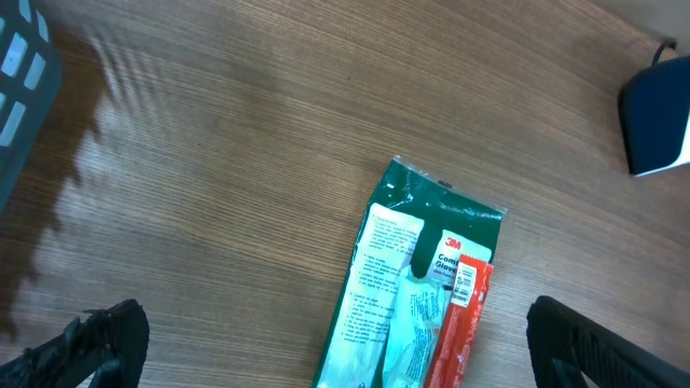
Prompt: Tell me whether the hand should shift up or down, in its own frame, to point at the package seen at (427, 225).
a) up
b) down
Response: b

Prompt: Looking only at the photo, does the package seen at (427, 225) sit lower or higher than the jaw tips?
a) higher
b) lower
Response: a

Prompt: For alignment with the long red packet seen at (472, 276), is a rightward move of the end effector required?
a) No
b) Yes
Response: b

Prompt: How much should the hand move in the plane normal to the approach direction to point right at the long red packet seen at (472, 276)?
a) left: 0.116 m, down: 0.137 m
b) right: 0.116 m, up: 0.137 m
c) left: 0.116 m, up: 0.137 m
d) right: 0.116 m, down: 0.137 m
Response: d

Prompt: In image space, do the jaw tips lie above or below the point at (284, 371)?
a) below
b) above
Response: b

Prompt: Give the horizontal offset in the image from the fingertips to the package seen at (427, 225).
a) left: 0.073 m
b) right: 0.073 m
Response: b

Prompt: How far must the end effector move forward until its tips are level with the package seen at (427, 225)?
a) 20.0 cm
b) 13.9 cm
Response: a

